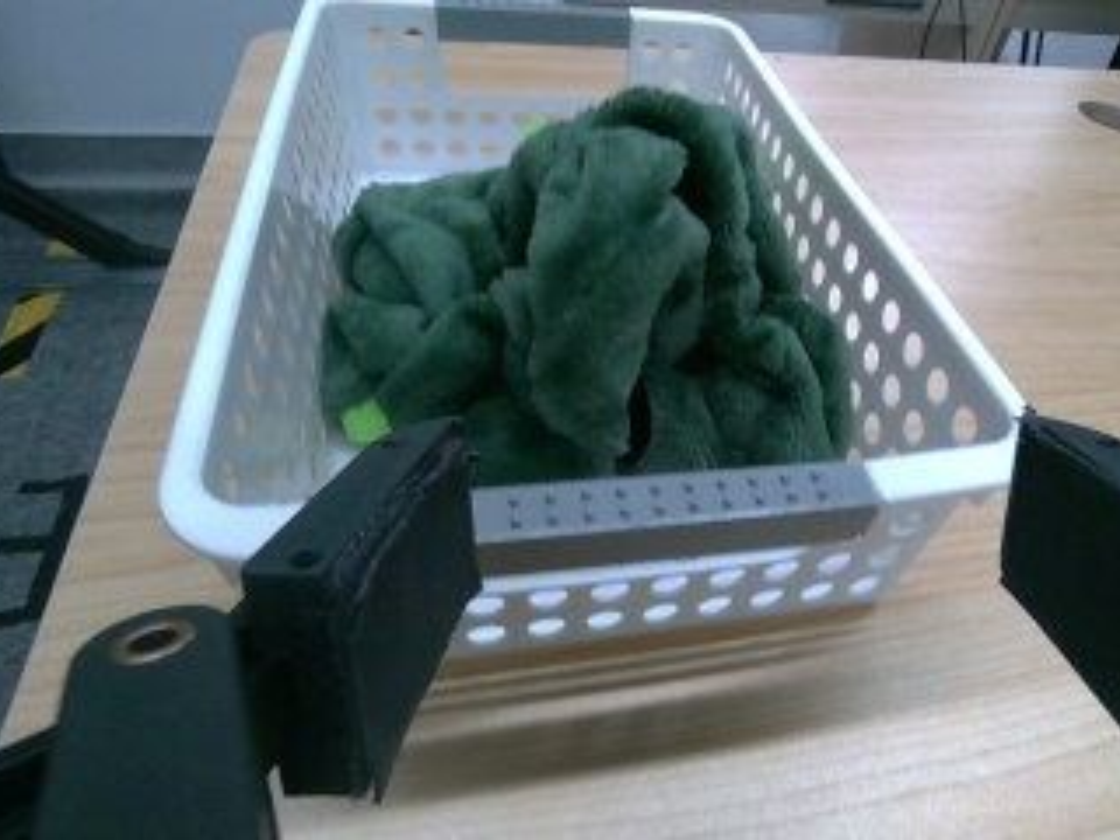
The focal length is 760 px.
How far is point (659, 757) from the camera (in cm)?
18.3
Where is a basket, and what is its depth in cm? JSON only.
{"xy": [617, 554], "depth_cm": 14.0}
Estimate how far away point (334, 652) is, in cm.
6.5
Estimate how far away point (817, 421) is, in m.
0.216
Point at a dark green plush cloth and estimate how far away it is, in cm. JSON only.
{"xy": [575, 309], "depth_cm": 17.5}
